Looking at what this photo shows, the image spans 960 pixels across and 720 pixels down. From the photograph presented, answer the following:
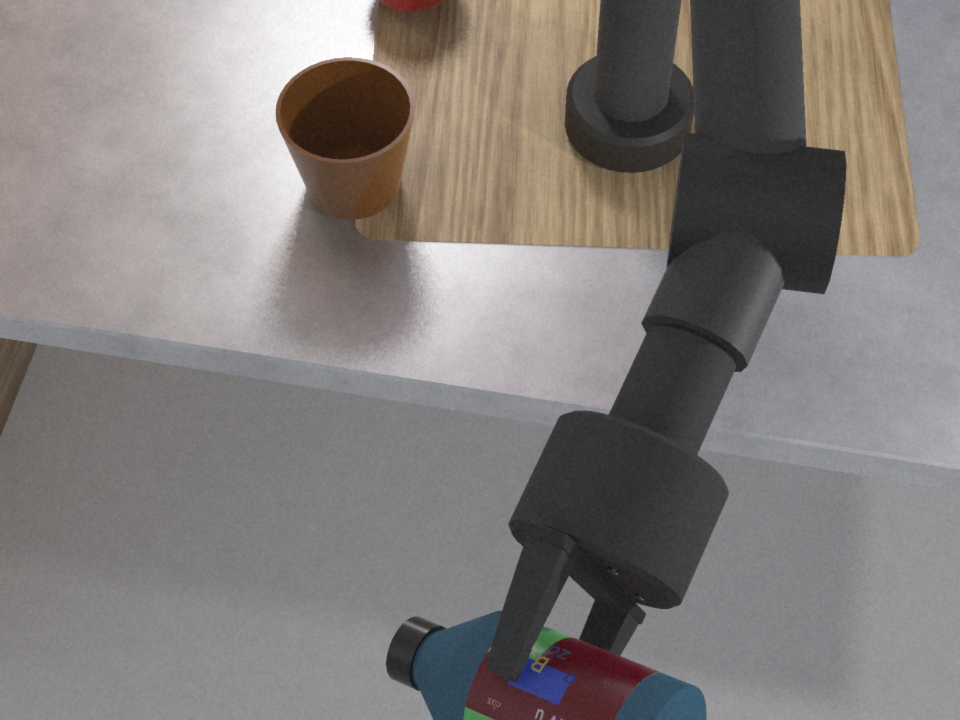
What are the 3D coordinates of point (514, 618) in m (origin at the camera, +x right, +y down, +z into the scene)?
(0.014, 0.105, 0.649)

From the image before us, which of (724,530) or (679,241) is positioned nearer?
(679,241)

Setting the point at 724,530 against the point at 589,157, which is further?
the point at 724,530

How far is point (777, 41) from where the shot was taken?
72.6 cm

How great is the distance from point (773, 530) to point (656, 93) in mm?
825

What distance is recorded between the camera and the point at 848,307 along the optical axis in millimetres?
1036

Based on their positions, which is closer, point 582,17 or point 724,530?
point 582,17

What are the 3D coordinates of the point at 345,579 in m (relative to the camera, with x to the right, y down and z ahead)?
(-0.146, 0.238, 1.740)

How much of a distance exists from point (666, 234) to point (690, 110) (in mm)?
88

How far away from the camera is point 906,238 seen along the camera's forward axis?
3.491 feet

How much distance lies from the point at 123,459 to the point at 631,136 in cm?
94.5

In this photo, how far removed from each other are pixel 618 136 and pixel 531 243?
0.302 feet

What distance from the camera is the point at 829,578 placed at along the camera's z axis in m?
1.737

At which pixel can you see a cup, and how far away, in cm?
[347, 127], 109.2 cm

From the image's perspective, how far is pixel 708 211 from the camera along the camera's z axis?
0.710 metres

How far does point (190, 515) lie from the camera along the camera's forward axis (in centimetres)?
178.3

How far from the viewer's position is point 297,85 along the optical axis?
1047 mm

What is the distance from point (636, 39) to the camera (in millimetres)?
1008
